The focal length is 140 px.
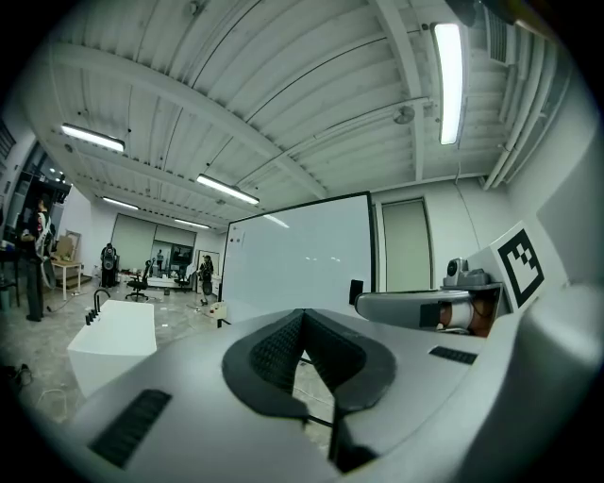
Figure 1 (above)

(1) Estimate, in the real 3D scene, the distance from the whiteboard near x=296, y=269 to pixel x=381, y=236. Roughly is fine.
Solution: 2.2 m
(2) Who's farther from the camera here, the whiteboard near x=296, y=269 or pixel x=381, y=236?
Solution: pixel x=381, y=236
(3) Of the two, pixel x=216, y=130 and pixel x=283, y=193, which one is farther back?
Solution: pixel x=283, y=193
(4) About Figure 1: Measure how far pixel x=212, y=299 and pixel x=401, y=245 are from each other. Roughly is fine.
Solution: 5.7 m
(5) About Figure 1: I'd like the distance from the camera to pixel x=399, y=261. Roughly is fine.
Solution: 2.2 m
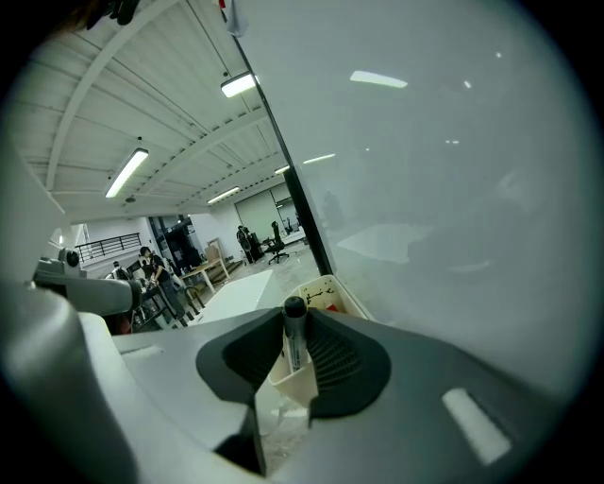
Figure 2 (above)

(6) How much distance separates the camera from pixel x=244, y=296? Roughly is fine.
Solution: 1.3 m
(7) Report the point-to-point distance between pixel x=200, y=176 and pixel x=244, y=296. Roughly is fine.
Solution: 3.2 m
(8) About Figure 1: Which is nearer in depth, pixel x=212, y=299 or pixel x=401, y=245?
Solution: pixel x=401, y=245
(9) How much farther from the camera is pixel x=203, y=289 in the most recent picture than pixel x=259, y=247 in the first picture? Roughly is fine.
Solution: 2.9 m
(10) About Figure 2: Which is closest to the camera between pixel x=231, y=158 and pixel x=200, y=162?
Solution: pixel x=200, y=162
